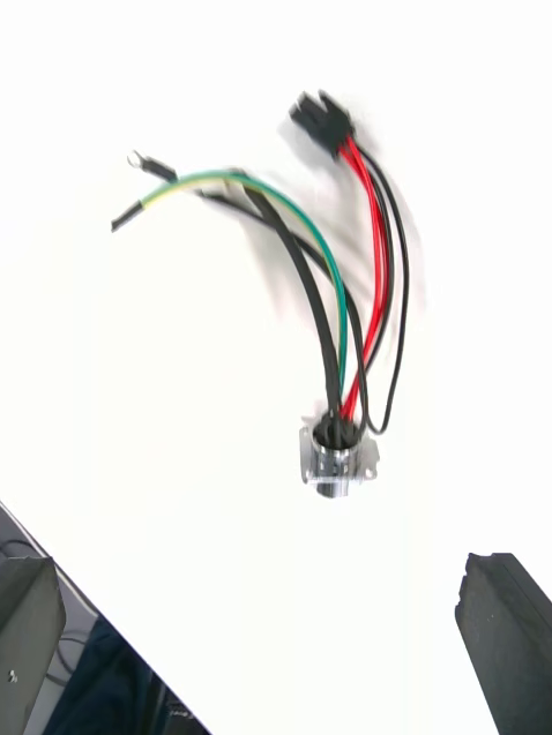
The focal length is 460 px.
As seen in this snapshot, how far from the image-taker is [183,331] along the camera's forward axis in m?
0.216

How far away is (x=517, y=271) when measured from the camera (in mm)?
177

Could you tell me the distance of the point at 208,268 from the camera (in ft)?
0.676

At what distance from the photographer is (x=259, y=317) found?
0.677 feet

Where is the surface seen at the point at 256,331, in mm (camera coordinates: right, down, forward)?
(-9, -16, 208)

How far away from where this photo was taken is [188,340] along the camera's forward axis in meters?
0.217

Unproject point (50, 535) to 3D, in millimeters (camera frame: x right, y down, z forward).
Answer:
(-134, 101, 267)

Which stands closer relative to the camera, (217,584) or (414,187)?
(414,187)

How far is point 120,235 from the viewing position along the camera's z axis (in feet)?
0.696

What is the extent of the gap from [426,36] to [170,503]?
0.780 feet

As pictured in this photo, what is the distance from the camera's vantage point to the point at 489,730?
22.8cm

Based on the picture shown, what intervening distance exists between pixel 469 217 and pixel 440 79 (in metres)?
0.052

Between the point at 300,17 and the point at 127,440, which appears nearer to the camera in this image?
the point at 300,17

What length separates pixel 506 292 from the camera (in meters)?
0.180

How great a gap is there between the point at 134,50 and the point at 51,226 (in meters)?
0.088

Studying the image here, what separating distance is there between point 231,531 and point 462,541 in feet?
0.370

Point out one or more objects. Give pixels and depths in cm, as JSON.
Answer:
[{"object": "small black plug", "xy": [319, 117], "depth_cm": 17.1}]
